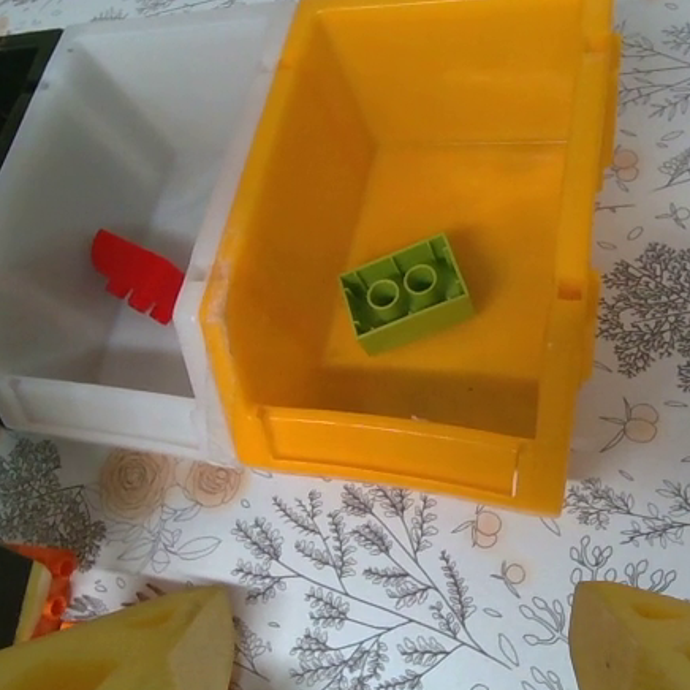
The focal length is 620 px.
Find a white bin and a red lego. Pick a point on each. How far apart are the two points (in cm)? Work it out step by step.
White bin: pixel (89, 402), depth ≈ 25.0 cm
Red lego: pixel (136, 271), depth ≈ 28.0 cm
Difference across the image ≈ 5.9 cm
Depth difference = 28.0 - 25.0 = 3.0 cm
Straight-line distance = √(difference across the image² + depth difference²) = √(5.9² + 3.0²) = 6.6 cm
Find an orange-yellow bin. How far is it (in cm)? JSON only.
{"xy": [405, 450], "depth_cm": 20.7}
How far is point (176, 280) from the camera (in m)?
0.28
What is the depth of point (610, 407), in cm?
23.4
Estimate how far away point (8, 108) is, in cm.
33.3
